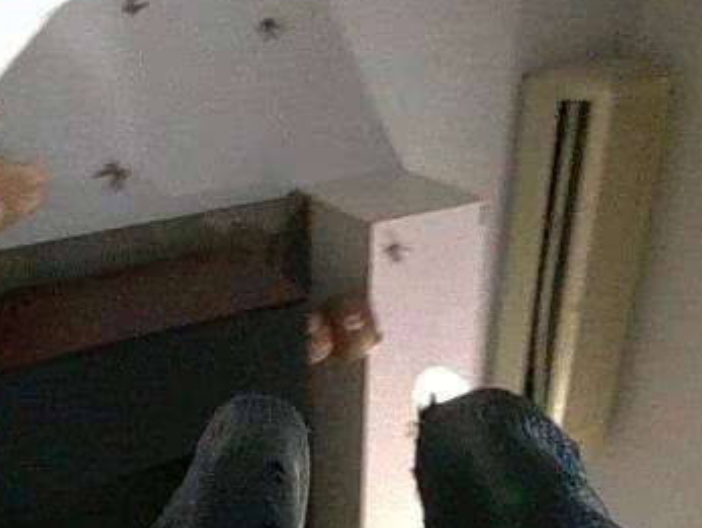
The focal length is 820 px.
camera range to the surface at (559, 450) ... 8.2 centimeters.
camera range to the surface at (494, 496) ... 7.4 centimeters.
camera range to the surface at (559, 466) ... 7.8 centimeters.
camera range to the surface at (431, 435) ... 8.6 centimeters.
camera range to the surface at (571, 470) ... 7.9 centimeters.
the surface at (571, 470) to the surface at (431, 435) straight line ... 1.4 centimeters.
